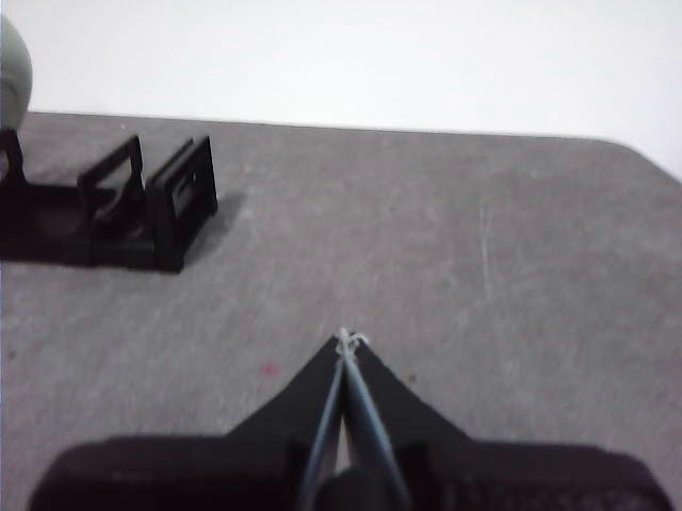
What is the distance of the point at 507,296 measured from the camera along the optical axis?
1.227 feet

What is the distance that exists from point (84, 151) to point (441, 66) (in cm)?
48.6

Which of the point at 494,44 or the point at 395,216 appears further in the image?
the point at 494,44

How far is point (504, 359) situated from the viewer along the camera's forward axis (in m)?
0.315

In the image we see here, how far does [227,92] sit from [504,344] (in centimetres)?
56.5

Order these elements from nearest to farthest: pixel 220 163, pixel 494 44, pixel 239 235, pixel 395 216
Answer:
pixel 239 235
pixel 395 216
pixel 220 163
pixel 494 44

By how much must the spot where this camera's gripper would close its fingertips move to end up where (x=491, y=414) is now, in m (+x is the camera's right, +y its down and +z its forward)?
(0.081, 0.066, 0.142)

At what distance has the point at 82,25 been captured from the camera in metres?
0.671

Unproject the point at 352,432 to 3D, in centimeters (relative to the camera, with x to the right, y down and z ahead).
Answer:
(0.1, 4.2, 11.2)

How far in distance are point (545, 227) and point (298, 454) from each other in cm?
45.8

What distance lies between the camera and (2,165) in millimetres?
446

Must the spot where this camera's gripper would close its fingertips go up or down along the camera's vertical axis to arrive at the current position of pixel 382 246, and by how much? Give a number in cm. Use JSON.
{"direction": "up", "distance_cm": 3.3}

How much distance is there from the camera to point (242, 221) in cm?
46.4

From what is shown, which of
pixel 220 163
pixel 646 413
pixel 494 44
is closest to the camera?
pixel 646 413

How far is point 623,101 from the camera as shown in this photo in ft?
2.264

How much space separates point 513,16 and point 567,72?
112 mm

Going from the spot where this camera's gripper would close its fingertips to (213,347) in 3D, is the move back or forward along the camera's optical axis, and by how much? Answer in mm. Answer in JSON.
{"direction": "forward", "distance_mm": 180}

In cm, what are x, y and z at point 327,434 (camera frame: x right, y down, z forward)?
(-0.4, 3.7, 9.7)

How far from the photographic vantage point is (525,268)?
16.07 inches

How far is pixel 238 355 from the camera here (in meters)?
0.309

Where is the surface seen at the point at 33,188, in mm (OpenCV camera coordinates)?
(-303, -62, 462)

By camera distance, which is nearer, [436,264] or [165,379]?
[165,379]

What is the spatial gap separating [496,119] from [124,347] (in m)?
0.601

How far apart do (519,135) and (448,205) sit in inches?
11.66

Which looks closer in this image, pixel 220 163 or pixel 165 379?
pixel 165 379

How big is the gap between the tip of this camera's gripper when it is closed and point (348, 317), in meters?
0.213

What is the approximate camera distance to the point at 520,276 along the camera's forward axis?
0.398 metres
